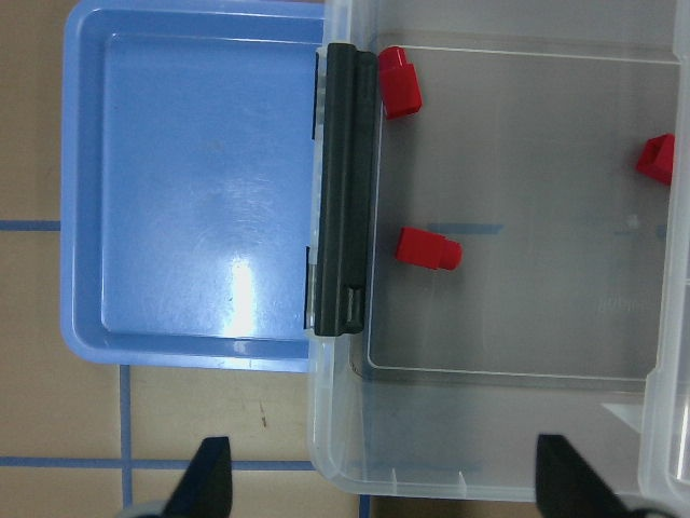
depth to point (267, 182) (inches): 18.9
the black latch at (343, 185) camera range (inches): 12.3
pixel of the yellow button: no yellow button in this image
direct distance point (235, 453)–point (94, 401) (inches): 5.9
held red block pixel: no held red block visible
